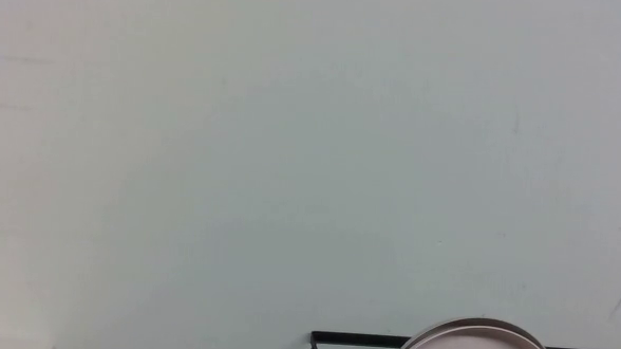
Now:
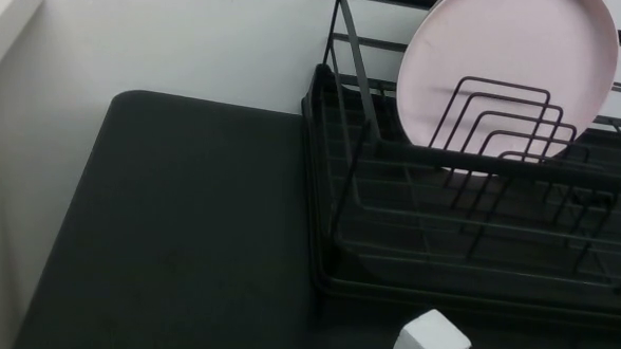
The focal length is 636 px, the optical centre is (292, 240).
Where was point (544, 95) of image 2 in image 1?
out of view
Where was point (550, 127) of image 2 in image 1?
out of view
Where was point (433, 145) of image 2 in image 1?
out of view
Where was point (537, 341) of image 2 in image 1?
out of view
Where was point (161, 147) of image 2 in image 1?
out of view
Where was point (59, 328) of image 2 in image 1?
out of view
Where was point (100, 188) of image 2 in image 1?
out of view
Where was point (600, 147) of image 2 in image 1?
out of view
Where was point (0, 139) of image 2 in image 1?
out of view
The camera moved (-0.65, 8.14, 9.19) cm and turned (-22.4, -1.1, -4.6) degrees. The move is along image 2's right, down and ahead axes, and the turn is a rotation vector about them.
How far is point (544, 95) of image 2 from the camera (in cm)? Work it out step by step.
Match in image 1: out of view, so can't triangulate
Depth by eye ≈ 63.1 cm
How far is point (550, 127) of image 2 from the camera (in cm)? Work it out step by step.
Match in image 1: out of view, so can't triangulate
Depth by eye ≈ 64.0 cm
